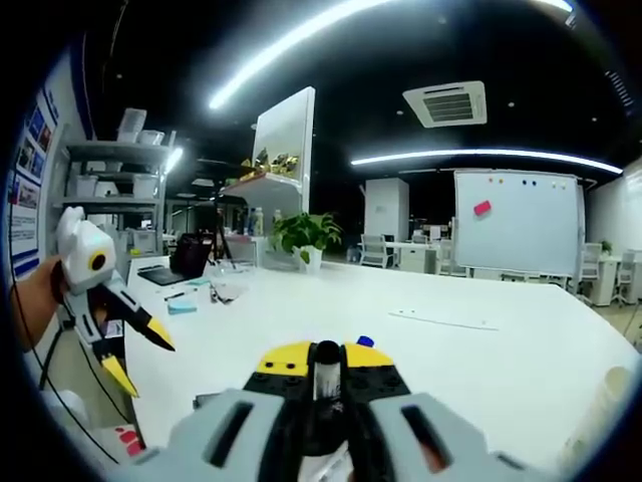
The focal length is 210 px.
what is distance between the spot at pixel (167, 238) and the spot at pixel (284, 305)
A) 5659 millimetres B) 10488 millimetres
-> A) 5659 millimetres
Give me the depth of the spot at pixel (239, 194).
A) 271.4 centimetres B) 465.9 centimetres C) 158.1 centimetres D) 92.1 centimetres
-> C) 158.1 centimetres
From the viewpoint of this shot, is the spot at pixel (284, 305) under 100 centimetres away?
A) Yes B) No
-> A) Yes
